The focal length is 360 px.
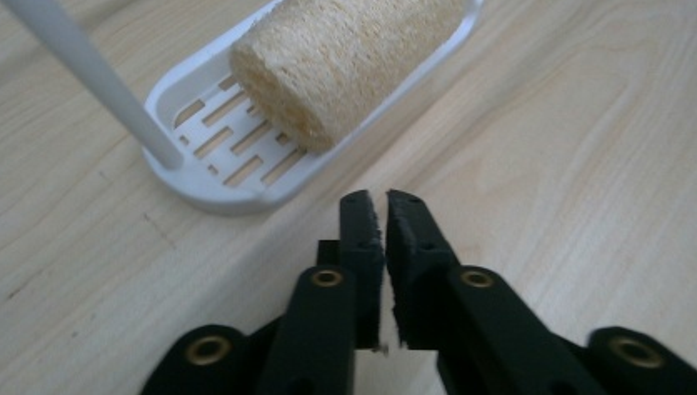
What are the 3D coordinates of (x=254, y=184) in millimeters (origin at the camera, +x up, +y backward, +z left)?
(5, -139, 36)

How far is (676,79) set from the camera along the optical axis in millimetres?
171

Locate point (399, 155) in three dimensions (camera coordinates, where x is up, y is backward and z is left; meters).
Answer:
(0.017, -0.148, -0.021)

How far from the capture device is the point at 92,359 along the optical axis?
0.117 m

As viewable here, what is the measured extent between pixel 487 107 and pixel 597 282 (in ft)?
0.270

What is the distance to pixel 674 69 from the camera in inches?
6.81

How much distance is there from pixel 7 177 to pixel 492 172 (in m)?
0.188

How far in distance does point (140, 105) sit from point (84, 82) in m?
0.017

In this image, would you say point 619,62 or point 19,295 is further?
point 619,62

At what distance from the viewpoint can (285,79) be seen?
10.4 cm

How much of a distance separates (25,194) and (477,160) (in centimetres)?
17.5

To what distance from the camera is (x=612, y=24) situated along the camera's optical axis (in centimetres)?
18.0

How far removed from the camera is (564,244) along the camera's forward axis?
14.0cm

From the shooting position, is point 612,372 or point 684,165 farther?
point 684,165

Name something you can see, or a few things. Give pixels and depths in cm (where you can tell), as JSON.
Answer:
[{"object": "white slotted tray", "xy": [219, 170]}, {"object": "beige loofah sponge", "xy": [349, 55], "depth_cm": 11.1}, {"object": "tall loop handle", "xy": [84, 74], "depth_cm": 7.7}]

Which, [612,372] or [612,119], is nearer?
[612,372]

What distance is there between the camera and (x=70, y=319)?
0.121 m

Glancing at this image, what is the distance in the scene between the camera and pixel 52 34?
6.8cm
